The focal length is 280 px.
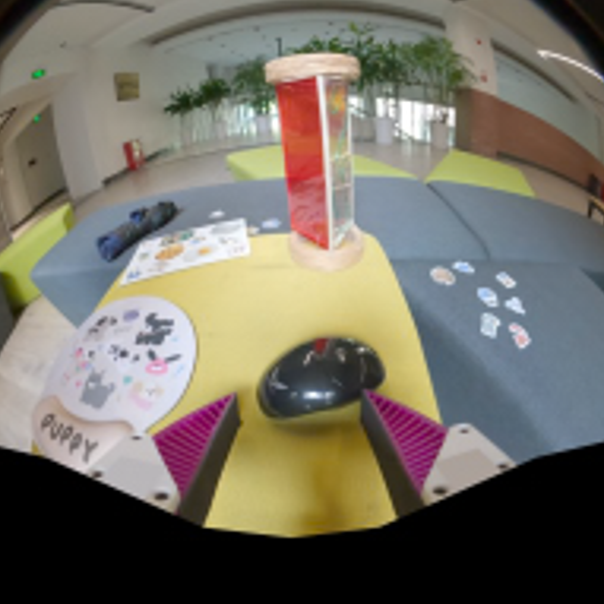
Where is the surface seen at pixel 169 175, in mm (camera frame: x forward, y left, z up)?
(3039, 1728, 1638)

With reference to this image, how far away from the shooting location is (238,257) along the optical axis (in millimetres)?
378

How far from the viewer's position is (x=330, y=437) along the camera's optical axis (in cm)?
18.5

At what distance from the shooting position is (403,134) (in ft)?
12.295

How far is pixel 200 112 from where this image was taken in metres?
4.836

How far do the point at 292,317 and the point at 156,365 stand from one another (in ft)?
0.480

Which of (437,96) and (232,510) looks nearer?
(232,510)

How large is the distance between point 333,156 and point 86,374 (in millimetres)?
355

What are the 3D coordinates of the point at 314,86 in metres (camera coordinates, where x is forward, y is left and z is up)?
(0.203, -0.014, 0.202)

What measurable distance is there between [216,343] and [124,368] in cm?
10.3

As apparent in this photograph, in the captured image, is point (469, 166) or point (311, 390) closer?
point (311, 390)

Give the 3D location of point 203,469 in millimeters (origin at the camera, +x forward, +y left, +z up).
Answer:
(84, 35, -63)

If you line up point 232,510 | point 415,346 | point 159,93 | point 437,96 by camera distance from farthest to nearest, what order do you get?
1. point 159,93
2. point 437,96
3. point 415,346
4. point 232,510

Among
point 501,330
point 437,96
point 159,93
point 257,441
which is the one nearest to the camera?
point 257,441

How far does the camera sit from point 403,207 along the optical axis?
0.604 m

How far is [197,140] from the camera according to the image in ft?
17.340

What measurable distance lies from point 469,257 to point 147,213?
2.364 feet

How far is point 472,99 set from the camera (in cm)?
276.3

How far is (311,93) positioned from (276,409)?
10.99 inches

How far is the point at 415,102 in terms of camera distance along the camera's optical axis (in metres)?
3.297

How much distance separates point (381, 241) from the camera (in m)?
0.483

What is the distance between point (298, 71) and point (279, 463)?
0.331 metres
